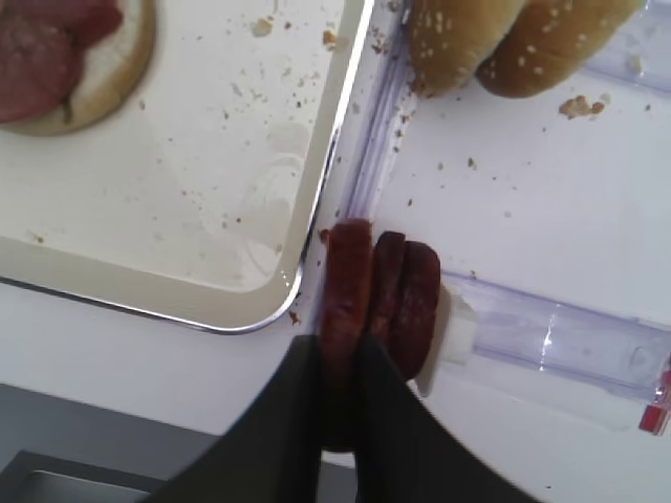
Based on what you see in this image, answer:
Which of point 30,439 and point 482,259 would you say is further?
point 30,439

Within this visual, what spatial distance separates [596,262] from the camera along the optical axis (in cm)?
23.3

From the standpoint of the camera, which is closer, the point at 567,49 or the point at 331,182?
the point at 567,49

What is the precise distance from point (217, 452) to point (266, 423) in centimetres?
1.0

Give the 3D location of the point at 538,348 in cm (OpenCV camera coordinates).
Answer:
(9.3, 5.2, 23.9)

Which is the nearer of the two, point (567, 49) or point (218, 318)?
point (567, 49)

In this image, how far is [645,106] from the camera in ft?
0.724

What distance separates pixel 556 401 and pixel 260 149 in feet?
0.594

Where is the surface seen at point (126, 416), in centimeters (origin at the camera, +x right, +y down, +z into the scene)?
(-10.1, 8.6, 24.5)

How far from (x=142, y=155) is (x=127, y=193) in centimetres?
1.8

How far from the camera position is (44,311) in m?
0.233

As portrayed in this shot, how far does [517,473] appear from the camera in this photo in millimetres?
252

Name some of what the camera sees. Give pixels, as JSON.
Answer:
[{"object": "clear holder", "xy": [545, 340]}]

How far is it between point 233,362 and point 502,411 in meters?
0.130

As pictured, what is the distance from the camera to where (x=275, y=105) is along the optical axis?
21.6cm

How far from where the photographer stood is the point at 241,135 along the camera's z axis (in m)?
0.219

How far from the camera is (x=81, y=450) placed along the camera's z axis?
402 mm

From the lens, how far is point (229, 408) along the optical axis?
24.3cm
